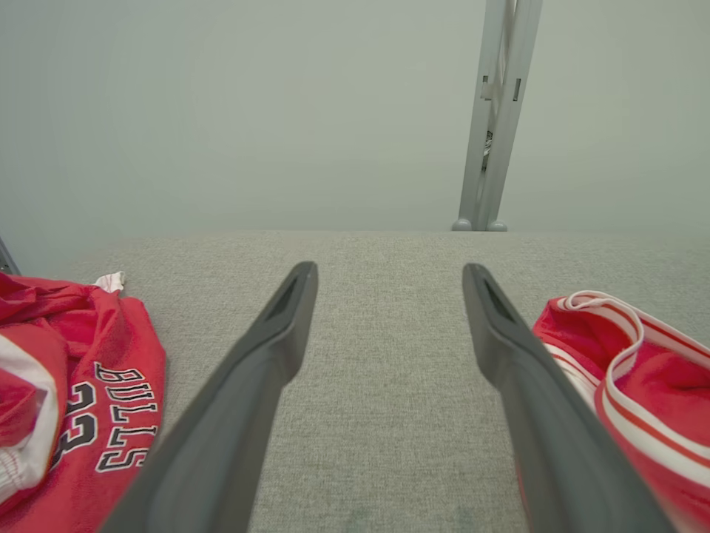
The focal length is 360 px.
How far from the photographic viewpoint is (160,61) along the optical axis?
22.81 inches

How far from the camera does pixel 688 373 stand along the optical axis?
7.68 inches

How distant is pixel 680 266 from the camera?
327 mm

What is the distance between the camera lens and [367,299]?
29.1 centimetres

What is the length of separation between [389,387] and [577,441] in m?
0.17

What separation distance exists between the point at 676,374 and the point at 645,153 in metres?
0.59

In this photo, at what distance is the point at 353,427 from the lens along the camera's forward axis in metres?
0.20

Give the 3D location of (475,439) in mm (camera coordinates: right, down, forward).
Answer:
(65, 93, 192)

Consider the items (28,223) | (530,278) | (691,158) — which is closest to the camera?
(530,278)

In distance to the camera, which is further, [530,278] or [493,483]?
[530,278]

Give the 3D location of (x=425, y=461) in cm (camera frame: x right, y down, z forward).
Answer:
(3.6, 9.9, 18.4)

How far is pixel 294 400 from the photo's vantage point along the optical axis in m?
0.22

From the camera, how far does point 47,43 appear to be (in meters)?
0.57

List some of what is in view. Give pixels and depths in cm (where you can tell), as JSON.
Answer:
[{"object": "grey metal post", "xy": [498, 111], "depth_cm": 58.7}, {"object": "shorts", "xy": [16, 371], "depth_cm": 17.8}, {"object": "jersey", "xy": [703, 414]}]

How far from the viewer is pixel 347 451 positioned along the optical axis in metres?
0.19

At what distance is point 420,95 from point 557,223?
1.209 ft

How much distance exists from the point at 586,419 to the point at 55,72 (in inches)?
32.86
